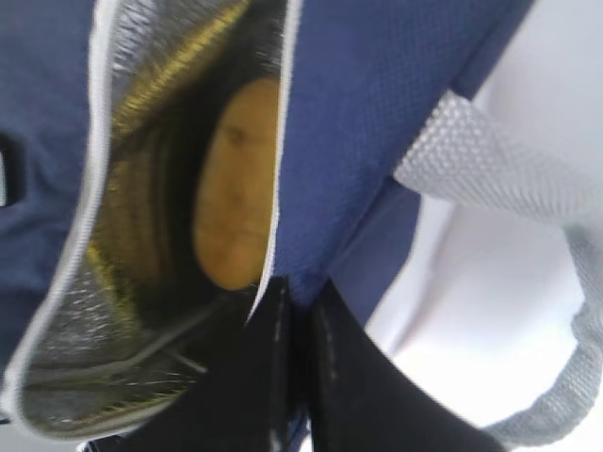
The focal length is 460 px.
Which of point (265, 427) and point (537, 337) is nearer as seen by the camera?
point (265, 427)

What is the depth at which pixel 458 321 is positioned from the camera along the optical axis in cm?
28.9

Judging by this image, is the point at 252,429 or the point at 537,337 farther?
the point at 537,337

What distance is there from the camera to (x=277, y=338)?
8.6 cm

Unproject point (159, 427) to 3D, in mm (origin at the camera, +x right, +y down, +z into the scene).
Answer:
(-19, 28, 60)

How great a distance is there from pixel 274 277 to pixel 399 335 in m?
0.215

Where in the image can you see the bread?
[236,189]

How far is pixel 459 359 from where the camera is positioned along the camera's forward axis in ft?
0.955

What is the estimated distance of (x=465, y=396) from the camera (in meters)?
0.288

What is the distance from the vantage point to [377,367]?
7.7 centimetres

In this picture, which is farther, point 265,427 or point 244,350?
point 244,350

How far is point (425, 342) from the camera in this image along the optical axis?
0.985 ft

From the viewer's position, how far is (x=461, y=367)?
291 millimetres

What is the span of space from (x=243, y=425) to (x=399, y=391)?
0.079ft

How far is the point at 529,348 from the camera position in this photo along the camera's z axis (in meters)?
0.269

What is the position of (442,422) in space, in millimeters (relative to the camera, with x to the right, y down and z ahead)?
(18, 28, 61)

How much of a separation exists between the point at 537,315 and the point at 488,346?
0.113 feet

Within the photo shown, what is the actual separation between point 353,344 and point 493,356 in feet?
0.762
